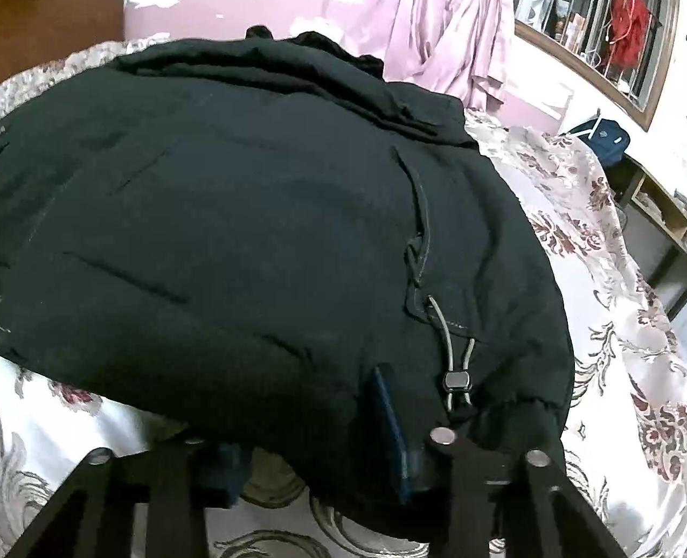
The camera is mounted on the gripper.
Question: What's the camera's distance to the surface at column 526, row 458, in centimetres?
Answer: Looks like 6.6 centimetres.

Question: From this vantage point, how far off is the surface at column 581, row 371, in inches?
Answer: That's 6.2 inches.

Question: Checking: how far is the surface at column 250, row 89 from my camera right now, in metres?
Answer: It's 0.273 metres away.

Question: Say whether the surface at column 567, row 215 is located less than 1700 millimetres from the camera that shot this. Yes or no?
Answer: yes

